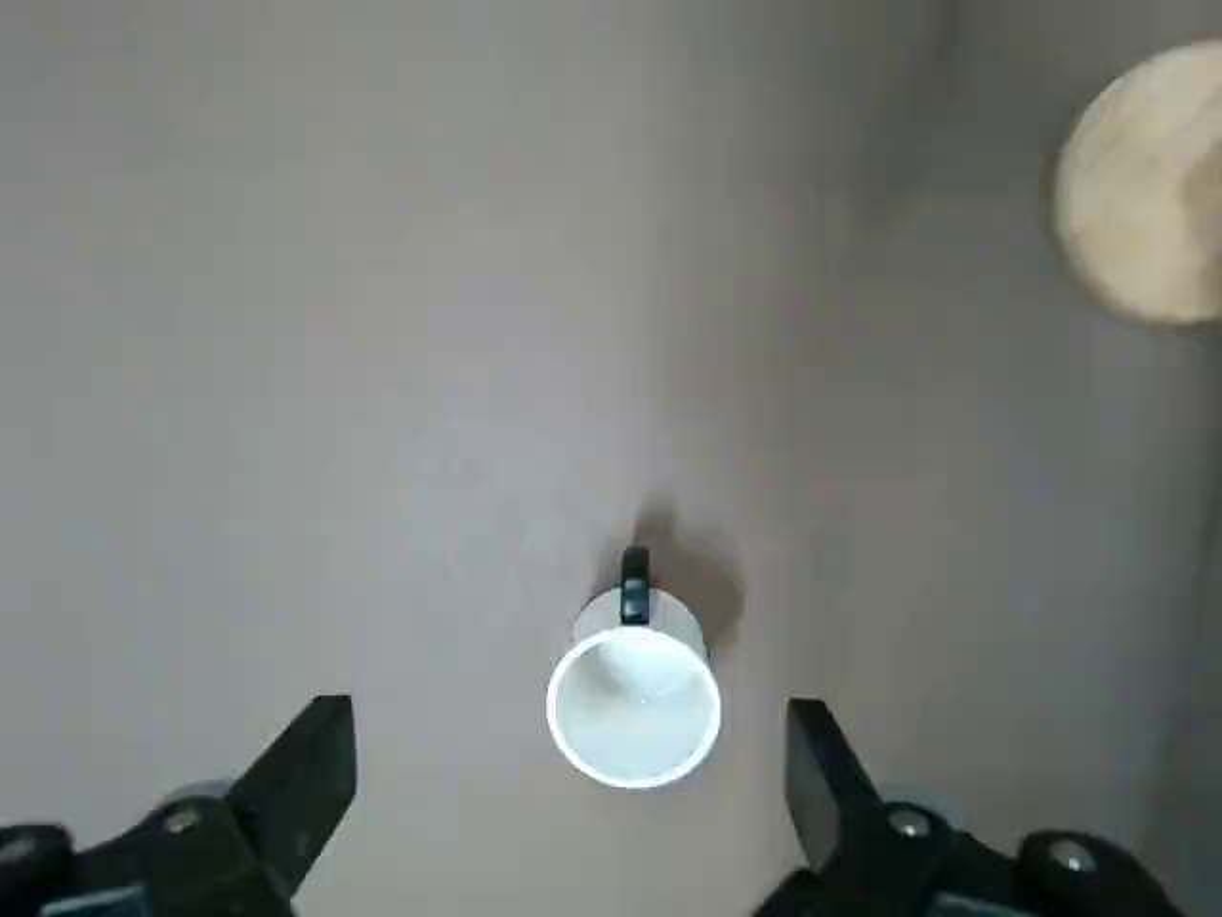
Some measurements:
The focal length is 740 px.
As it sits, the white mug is 8cm tall.
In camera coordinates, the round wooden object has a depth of 41cm.
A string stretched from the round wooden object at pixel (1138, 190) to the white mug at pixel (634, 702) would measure 42cm.
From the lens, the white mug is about 49cm away.
